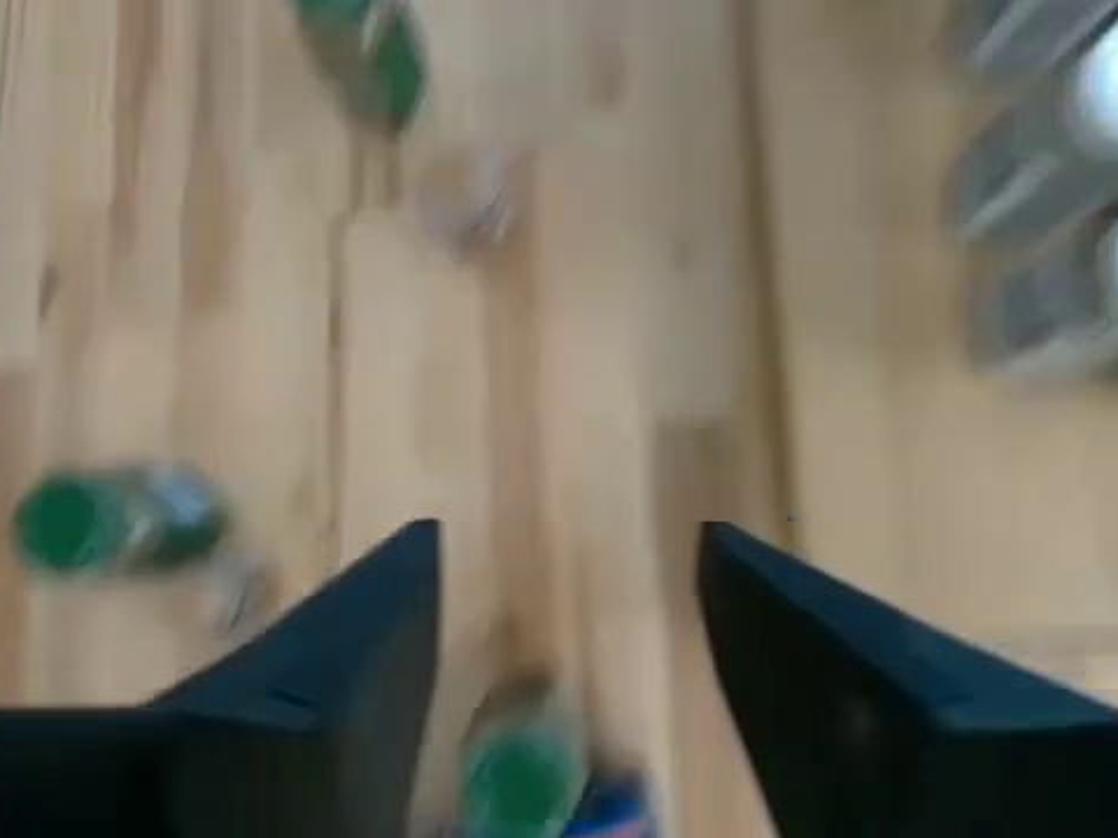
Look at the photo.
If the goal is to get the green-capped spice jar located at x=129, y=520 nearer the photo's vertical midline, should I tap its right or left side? left
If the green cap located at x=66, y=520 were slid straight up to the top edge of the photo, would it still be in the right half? no
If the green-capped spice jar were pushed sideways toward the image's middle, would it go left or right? right
